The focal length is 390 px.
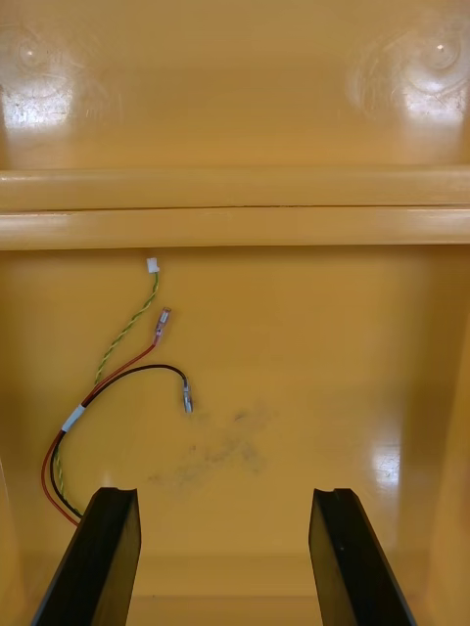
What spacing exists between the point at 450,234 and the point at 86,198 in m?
0.145

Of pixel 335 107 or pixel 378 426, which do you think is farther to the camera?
pixel 378 426

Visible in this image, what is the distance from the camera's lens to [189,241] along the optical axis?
155mm

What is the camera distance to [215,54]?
0.192 m

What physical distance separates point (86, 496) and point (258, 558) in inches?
5.17

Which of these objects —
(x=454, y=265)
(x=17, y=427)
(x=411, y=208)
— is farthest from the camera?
(x=17, y=427)

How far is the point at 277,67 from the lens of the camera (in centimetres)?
19.3

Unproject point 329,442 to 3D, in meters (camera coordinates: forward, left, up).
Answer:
(0.253, -0.067, -0.085)

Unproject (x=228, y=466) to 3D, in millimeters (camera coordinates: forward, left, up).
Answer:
(257, -1, -102)

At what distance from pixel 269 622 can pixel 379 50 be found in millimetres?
372

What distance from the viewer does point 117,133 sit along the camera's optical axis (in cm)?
20.2

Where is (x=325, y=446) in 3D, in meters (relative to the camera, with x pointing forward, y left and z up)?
(0.254, -0.065, -0.088)

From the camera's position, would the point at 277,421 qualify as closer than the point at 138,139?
No

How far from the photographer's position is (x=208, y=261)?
0.725 feet

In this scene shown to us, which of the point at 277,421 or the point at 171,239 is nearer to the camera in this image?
the point at 171,239

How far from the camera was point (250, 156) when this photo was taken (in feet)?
0.672

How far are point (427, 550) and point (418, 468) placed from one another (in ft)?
0.236

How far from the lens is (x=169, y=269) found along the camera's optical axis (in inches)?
8.74

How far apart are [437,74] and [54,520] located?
0.360 meters

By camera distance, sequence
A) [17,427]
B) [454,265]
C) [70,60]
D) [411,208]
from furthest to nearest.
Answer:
[17,427] > [454,265] > [70,60] > [411,208]

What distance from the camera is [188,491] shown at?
26.2 centimetres

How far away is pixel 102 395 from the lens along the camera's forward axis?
0.798 ft
